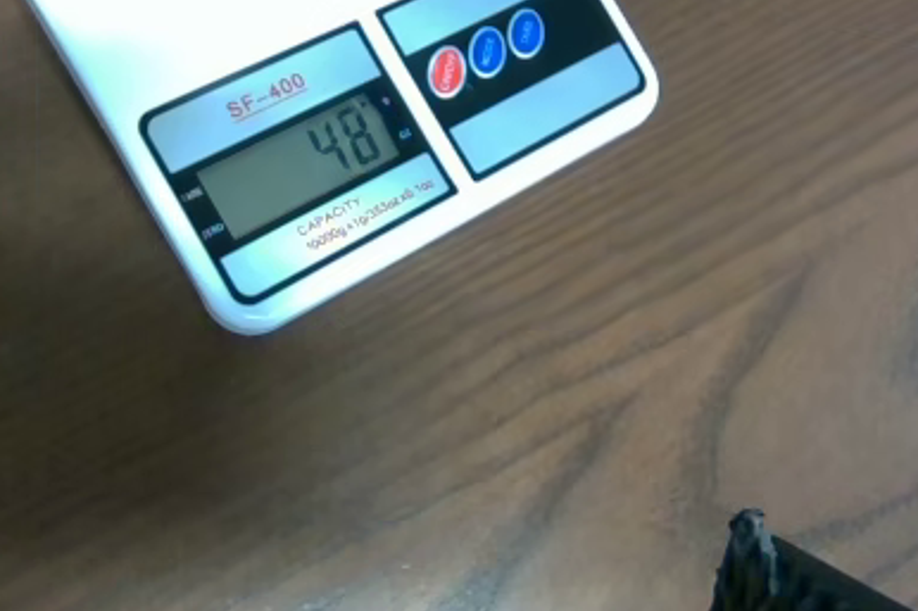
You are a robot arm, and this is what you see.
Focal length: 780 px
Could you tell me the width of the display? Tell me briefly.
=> I'd estimate 0.8 inches.
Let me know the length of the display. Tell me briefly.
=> 2.0 inches.
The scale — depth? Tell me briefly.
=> Close to 8.3 inches.
